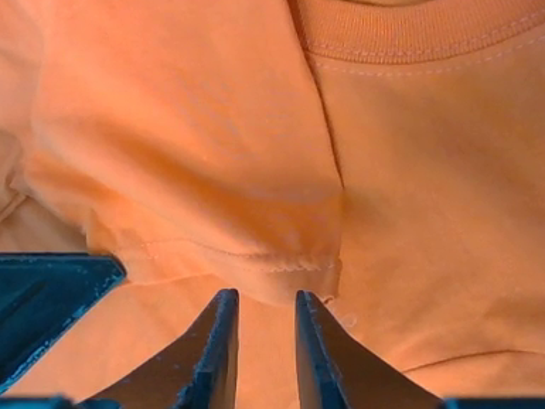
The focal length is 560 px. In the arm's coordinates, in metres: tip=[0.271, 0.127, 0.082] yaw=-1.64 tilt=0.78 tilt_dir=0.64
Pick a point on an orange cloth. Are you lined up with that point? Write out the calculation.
Orange cloth: at (119, 85)
Where the gripper would land, going straight down: (366, 239)
Gap right in the image: about -0.104 m
Gap up in the image: about 0.054 m
Image right, in the arm's axes = (cos(yaw), sin(yaw)) = (cos(-1.64), sin(-1.64)) = (-0.069, -0.998)
Image up, in the arm's axes = (-sin(yaw), cos(yaw)) = (0.998, -0.069)
Move = gap right * image right + gap up * image up = -0.104 * (-0.069, -0.998) + 0.054 * (0.998, -0.069) = (0.061, 0.100) m
New position = tip + move = (0.271, 0.127) + (0.061, 0.100) = (0.332, 0.227) m
Distance to move = sqrt(0.061^2 + 0.100^2) = 0.117 m
Lined up (within 0.02 m)? 0.117 >= 0.02, so no
